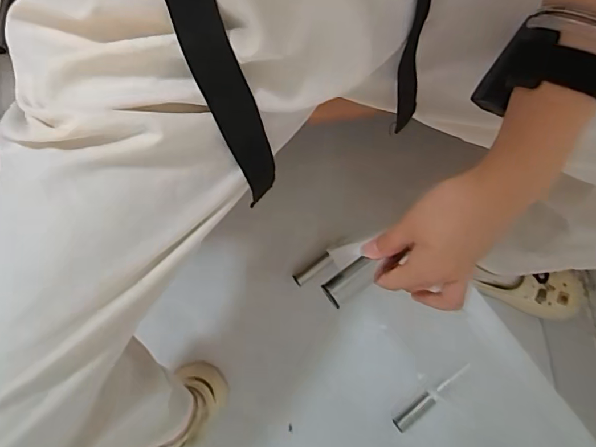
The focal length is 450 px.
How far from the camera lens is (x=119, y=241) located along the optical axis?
324 millimetres

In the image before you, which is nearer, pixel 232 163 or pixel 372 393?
pixel 232 163

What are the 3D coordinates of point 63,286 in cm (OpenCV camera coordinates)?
(-16.0, 4.1, 31.1)

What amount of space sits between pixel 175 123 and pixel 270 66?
7.5 cm

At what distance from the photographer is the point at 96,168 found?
310mm

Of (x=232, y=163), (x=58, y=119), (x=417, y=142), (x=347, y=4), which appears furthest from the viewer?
(x=417, y=142)

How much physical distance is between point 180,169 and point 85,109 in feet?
0.254

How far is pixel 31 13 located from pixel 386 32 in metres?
0.244

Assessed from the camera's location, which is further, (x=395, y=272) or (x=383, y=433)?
(x=383, y=433)

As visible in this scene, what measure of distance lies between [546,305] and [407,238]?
544 millimetres

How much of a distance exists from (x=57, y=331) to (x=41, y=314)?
0.017m

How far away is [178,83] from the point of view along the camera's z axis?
11.35 inches

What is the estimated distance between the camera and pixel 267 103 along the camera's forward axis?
1.071 ft

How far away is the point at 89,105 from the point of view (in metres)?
0.287

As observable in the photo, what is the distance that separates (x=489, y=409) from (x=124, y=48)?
0.702 meters

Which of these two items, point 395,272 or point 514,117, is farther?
point 395,272

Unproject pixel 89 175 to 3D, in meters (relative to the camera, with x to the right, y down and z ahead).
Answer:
(-0.144, -0.035, 0.307)

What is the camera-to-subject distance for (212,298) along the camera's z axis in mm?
780

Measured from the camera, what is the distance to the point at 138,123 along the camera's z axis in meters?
0.291

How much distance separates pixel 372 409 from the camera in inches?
31.60

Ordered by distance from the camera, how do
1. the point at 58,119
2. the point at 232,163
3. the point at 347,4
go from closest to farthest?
the point at 347,4 < the point at 58,119 < the point at 232,163

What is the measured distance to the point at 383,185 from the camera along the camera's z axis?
2.501 feet

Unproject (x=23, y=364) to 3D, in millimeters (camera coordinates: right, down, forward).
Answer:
(-183, 92, 309)
